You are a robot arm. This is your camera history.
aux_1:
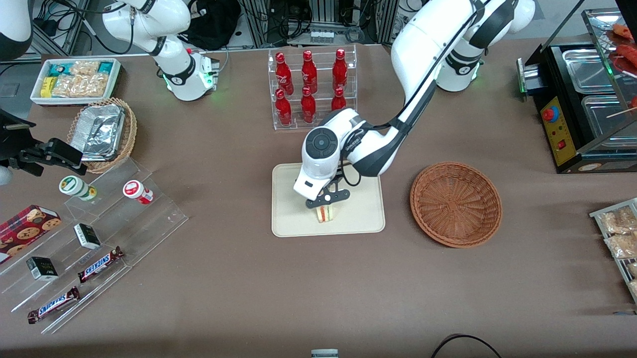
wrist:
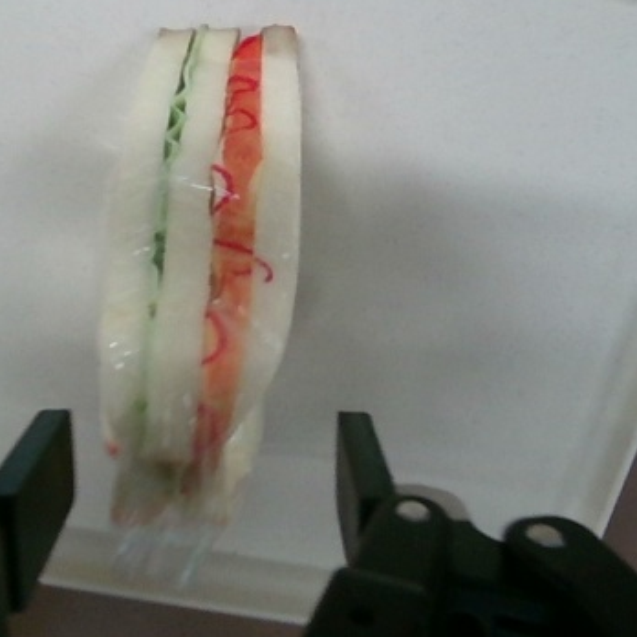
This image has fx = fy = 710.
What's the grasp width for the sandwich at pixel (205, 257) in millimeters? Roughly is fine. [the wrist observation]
50
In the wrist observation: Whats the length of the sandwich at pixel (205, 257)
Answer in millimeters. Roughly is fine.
146
